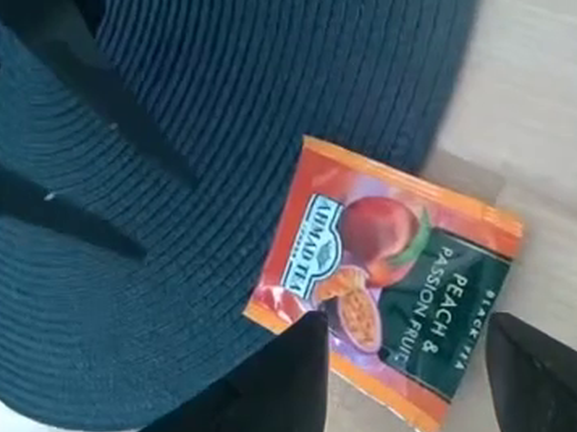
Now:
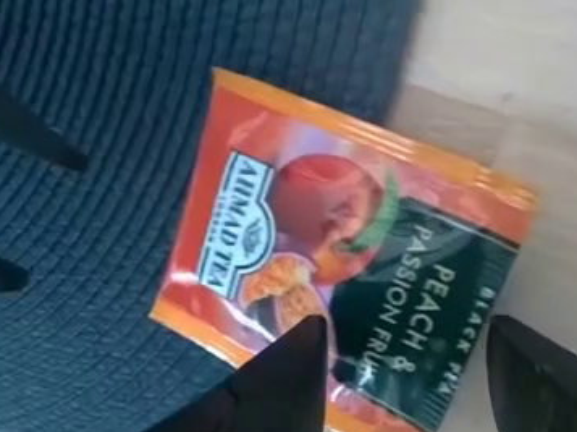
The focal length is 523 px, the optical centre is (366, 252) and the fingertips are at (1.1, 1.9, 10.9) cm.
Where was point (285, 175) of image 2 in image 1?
[350, 210]
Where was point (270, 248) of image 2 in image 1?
[337, 262]
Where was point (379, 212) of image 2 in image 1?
[416, 237]
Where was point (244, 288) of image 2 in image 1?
[316, 291]
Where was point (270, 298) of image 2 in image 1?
[335, 298]
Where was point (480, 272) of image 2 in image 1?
[485, 279]
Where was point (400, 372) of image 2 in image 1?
[427, 353]
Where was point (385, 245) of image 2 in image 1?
[419, 260]
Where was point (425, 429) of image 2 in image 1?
[444, 396]
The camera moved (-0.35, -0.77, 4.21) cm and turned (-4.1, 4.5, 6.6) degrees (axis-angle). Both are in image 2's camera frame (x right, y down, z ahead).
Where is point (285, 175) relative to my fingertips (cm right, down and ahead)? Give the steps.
In image 1: (350, 210)
Lens distortion: small, but the parallax is too slight for a reliable depth
Estimated depth ≈ 10.7 cm
Right of the camera = (x - centre x) × depth / focal length = (285 - 366) × 10.7 / 523 = -1.7 cm
Down from the camera = (y - centre y) × depth / focal length = (175 - 252) × 10.7 / 523 = -1.6 cm
Offset = (right, down, depth) - fingertips = (-1.7, -1.6, 10.7) - (1.1, 1.9, 10.9) = (-2.8, -3.5, -0.2) cm
Between the fingers? no
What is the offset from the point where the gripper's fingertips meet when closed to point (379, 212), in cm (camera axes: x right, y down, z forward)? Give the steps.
In image 1: (416, 237)
Lens distortion: small
Without the rotation = (416, 237) rotated by (4.1, -4.5, -6.6) degrees = (371, 196)
Parallax in y = 196 - 212 = -16 px
Pixels from centre = 196 - 252 = -56 px
Depth = (focal length × move down - pixels from centre × move ahead) / parallax = (523 × (-0.77) - (-56) × 4.21) / (-16) = (-402.71 - (-235.76)) / (-16) = -166.95 / (-16) = 10.4 cm
Right of the camera = (x - centre x) × depth / focal length = (379 - 366) × 10.4 / 523 = 0.3 cm
Down from the camera = (y - centre y) × depth / focal length = (212 - 252) × 10.4 / 523 = -0.8 cm
Offset = (right, down, depth) - fingertips = (0.3, -0.8, 10.4) - (1.1, 1.9, 10.9) = (-0.8, -2.7, -0.5) cm
Between the fingers? no
